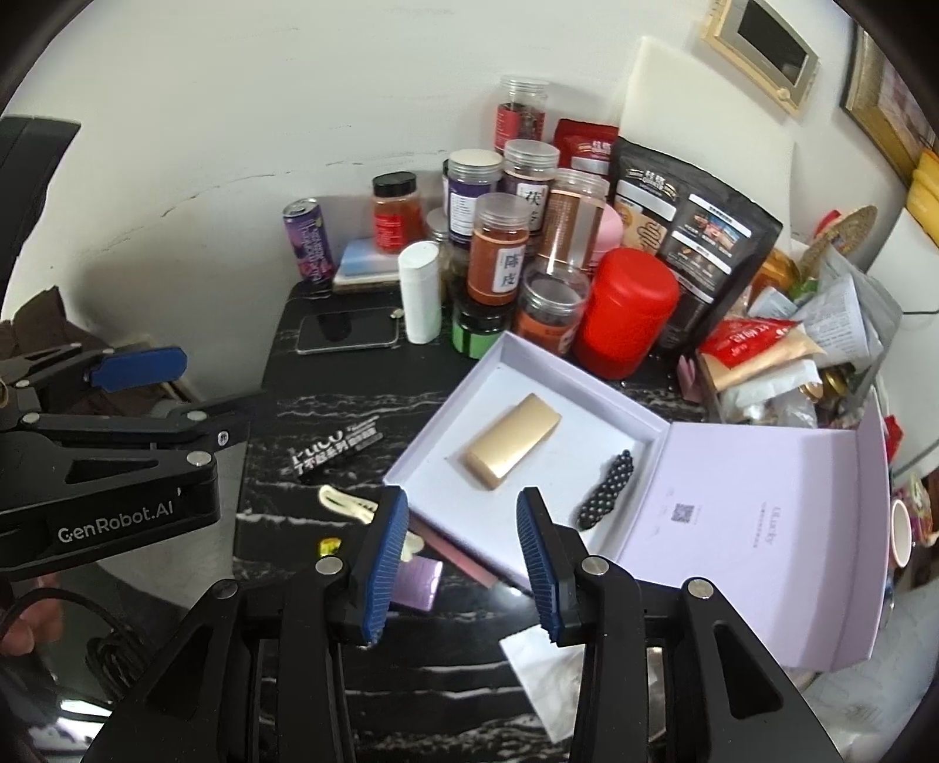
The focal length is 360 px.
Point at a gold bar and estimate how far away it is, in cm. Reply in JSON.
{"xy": [514, 441], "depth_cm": 35.8}
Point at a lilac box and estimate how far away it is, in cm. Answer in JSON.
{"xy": [599, 388], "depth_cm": 38.7}
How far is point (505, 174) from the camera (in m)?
0.331
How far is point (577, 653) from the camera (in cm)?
27.8
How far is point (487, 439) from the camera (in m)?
0.357
